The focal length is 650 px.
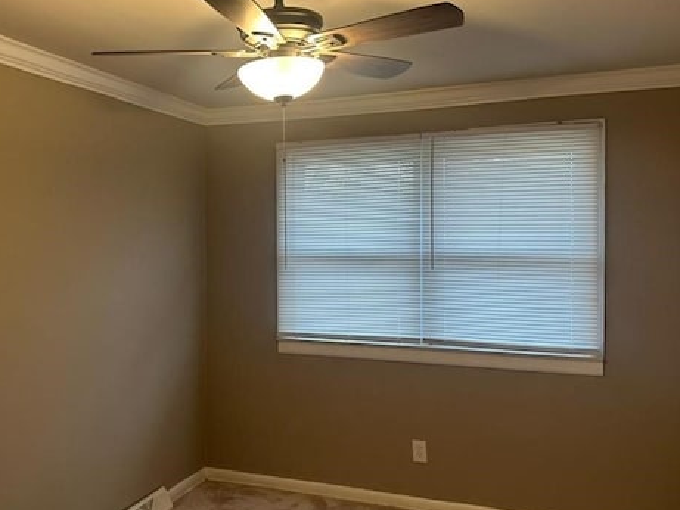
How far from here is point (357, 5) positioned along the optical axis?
225 centimetres

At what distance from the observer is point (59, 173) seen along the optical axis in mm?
2929

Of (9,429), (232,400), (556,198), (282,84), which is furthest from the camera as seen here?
(232,400)

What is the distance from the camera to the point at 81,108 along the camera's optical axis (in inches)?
121

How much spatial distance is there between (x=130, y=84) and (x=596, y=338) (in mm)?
2742

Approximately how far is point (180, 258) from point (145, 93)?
100 cm

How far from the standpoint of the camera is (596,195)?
3368mm

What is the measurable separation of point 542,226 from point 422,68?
3.45ft

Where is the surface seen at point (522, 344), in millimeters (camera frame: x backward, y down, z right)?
(-3514, 475, 971)

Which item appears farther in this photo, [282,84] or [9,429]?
[9,429]

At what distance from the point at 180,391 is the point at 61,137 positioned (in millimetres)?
1705

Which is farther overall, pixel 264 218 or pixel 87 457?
pixel 264 218

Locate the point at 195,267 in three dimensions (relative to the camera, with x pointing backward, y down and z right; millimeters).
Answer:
(-4017, 79, -911)

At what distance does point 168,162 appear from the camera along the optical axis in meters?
3.73

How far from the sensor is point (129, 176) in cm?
339

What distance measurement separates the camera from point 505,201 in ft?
11.5

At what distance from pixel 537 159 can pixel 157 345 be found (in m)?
2.33

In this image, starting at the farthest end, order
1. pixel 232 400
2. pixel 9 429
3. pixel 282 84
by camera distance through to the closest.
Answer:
pixel 232 400, pixel 9 429, pixel 282 84

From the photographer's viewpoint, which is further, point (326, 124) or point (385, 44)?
point (326, 124)

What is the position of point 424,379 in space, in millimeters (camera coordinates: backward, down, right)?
(-3705, 706, 473)

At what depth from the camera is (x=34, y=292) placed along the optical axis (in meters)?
2.81

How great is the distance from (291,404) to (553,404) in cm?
151

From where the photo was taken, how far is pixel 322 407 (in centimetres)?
392
